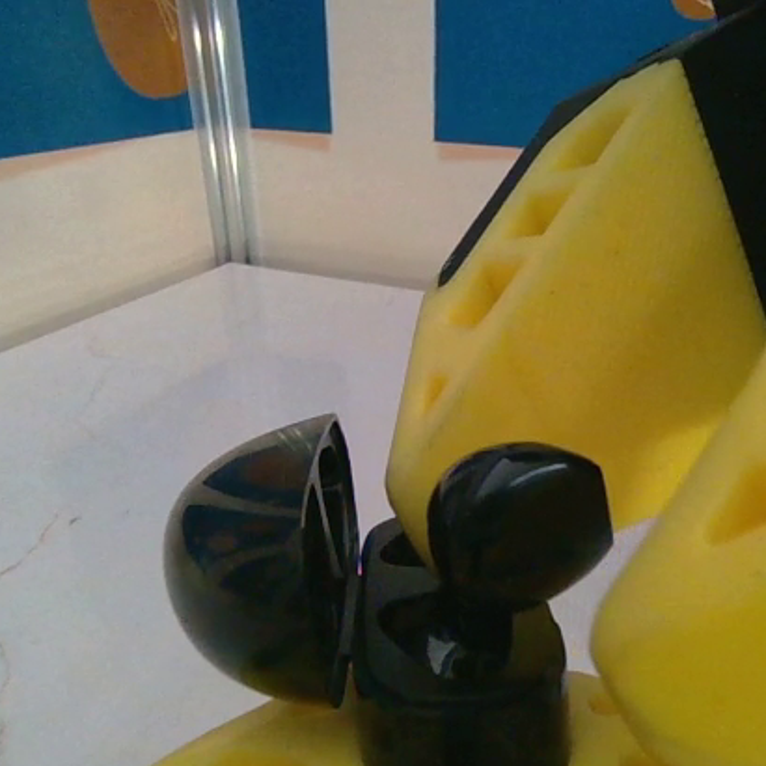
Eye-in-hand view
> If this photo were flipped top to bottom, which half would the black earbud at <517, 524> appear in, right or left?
Right.
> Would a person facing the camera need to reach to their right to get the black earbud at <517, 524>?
No.
